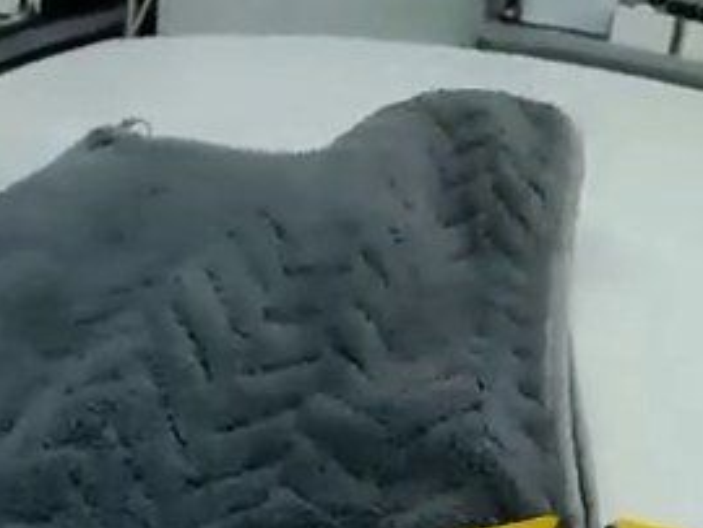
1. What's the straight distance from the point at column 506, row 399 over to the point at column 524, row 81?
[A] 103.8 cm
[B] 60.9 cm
[B]
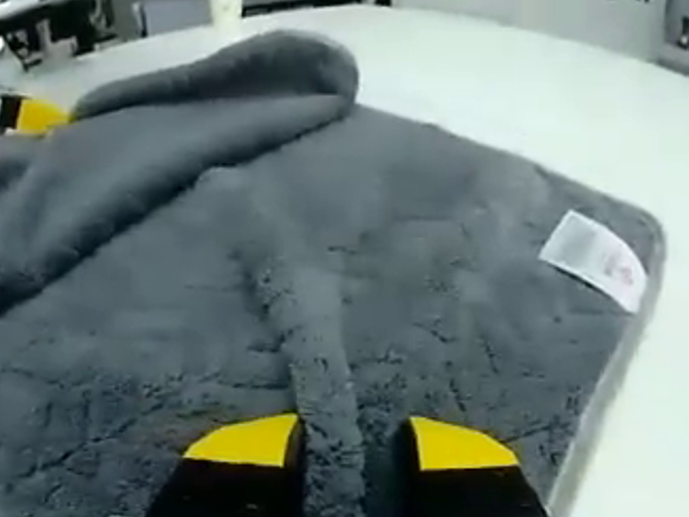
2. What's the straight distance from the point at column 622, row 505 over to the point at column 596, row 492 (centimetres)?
1.0 cm
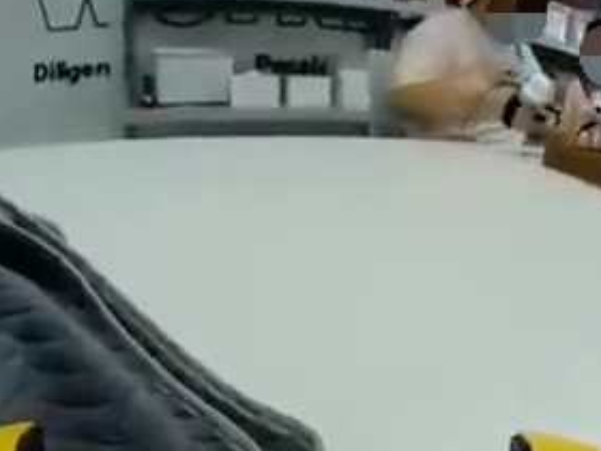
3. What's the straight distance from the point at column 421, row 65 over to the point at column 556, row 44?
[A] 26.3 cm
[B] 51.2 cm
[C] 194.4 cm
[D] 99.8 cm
[C]
